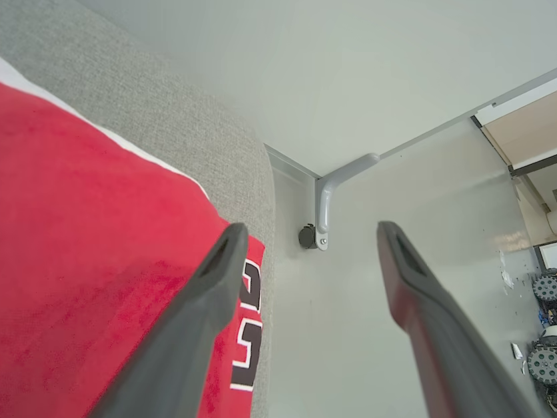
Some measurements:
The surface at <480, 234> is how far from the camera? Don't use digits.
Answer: Two thousand eighty-seven millimetres
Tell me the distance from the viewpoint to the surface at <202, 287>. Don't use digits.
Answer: Eighty-two millimetres
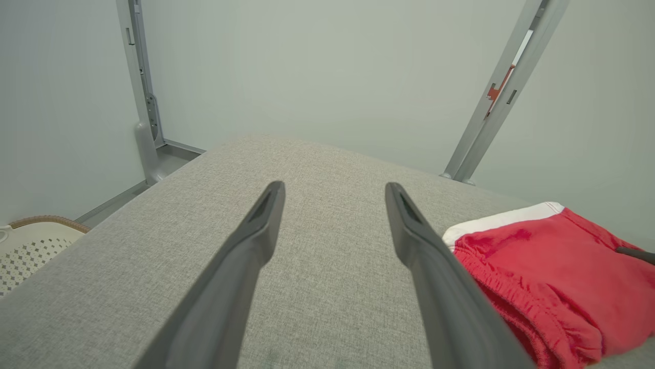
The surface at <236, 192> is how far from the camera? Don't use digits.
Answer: Two hundred ninety-nine millimetres
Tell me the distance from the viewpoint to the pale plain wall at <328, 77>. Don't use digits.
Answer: Six hundred seventy-three millimetres
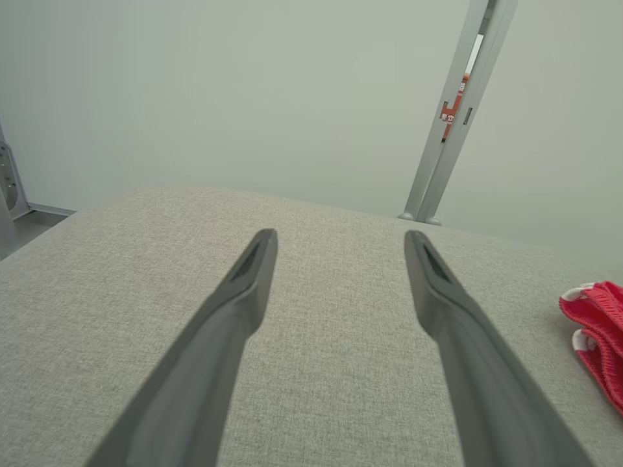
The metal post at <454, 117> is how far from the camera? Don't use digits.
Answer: Six hundred thirty-three millimetres
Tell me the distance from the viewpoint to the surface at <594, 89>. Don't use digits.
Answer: Five hundred sixty-eight millimetres
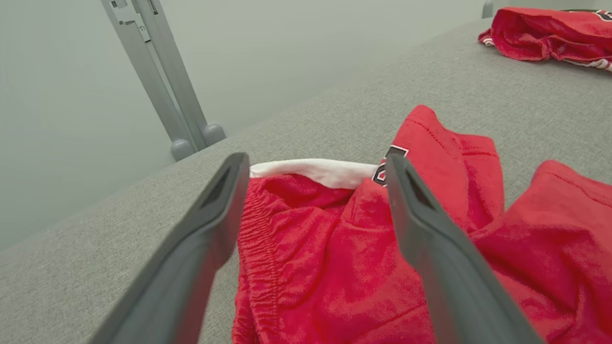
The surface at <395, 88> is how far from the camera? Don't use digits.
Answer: Four hundred fourteen millimetres
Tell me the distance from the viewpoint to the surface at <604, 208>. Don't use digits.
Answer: One hundred eighty-nine millimetres
